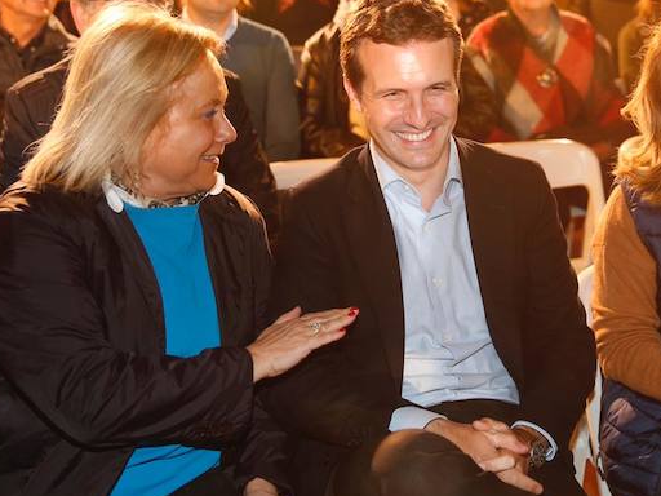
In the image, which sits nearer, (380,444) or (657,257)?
(380,444)

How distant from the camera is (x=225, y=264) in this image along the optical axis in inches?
83.5

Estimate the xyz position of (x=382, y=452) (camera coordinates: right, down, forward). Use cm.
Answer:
(9, 34, 185)

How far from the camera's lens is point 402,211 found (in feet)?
7.33

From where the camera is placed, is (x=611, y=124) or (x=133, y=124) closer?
(x=133, y=124)

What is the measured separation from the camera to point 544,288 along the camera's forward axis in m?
2.22

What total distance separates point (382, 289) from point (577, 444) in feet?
2.26

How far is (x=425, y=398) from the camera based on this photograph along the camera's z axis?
7.21 feet

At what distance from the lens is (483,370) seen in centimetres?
223

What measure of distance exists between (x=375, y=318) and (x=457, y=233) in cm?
25

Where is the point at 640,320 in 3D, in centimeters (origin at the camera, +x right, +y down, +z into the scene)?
(64, 15, 226)

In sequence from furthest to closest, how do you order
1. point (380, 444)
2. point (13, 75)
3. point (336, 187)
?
1. point (13, 75)
2. point (336, 187)
3. point (380, 444)

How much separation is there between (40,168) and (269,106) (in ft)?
7.70

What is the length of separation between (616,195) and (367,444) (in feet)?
2.67

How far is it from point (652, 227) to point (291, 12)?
387 centimetres

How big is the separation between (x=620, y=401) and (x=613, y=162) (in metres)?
2.34

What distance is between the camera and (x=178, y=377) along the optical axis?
1.88 metres

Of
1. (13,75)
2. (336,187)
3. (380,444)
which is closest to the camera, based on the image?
(380,444)

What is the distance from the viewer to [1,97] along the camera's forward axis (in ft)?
13.8

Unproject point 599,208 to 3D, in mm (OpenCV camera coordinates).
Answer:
(749, -109, 3045)

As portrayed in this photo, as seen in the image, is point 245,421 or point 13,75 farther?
point 13,75

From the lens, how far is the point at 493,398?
7.25 feet

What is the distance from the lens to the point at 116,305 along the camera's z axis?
6.50 feet
